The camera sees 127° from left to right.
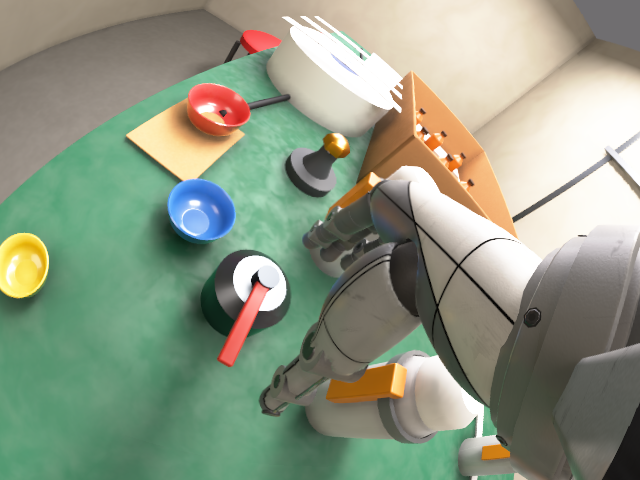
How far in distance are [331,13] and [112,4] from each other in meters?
1.880

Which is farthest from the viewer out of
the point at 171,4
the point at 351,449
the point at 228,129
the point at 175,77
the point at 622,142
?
the point at 171,4

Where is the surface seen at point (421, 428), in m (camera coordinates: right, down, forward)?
(0.092, 0.171, 0.212)

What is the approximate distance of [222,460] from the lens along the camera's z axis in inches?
9.17

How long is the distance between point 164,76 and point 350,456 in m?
2.078

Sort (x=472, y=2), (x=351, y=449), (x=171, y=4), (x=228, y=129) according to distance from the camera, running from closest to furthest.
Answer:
1. (x=351, y=449)
2. (x=228, y=129)
3. (x=472, y=2)
4. (x=171, y=4)

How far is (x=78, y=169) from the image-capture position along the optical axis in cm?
27.3

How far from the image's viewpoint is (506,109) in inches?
86.00

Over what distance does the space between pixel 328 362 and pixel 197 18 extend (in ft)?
10.475

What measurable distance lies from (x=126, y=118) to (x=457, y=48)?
273.1 cm

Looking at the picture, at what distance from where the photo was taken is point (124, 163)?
0.321 meters

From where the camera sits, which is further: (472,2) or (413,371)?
(472,2)

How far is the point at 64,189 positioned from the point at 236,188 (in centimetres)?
25.4

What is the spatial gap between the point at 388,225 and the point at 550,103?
8.706 feet

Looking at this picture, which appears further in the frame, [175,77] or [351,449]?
[175,77]

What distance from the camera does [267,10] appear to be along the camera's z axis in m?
2.173

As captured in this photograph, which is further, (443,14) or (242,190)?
(443,14)

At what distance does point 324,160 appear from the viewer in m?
0.493

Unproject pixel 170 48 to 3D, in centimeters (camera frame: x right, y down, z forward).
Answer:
(-112.8, -144.4, 163.5)

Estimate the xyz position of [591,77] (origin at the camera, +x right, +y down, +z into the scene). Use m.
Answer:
(2.136, -1.279, 1.277)

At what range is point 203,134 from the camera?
421 mm

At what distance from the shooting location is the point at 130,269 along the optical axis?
27.5 centimetres

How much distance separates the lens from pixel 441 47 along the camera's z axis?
2042 millimetres
